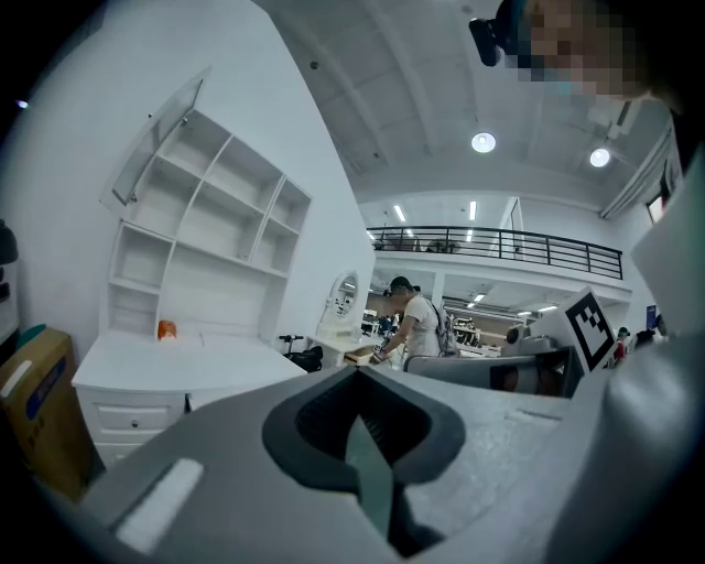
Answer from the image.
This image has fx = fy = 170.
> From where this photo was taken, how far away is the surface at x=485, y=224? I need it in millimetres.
4929 mm.
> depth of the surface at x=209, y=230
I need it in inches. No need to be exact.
31 in.
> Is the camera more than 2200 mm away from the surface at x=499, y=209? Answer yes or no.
Yes.
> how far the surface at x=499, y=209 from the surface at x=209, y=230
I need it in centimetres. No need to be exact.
667 cm.
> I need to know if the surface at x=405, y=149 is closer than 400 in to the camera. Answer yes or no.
Yes.
